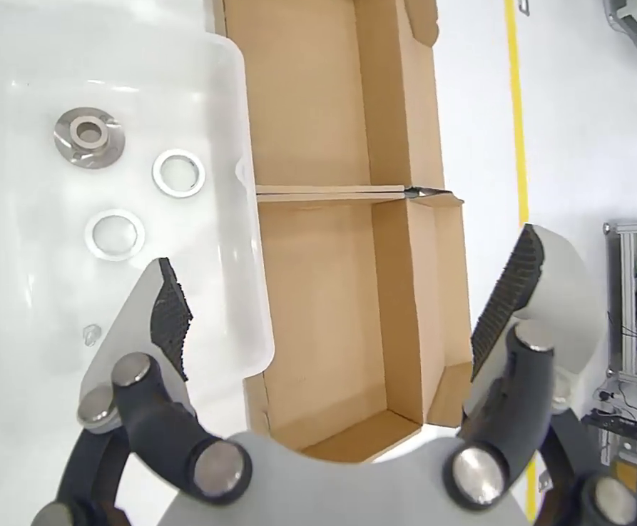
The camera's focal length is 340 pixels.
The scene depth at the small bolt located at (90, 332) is 34.1 centimeters.
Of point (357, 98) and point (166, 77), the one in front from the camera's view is point (166, 77).
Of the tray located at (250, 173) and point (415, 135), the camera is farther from point (415, 135).
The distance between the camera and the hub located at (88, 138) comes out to 32.2 centimeters.
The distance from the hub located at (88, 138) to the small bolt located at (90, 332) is 17.9 centimeters.
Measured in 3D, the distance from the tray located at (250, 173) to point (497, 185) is 177.0 centimeters.
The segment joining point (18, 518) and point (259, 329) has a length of 26.5 centimeters.
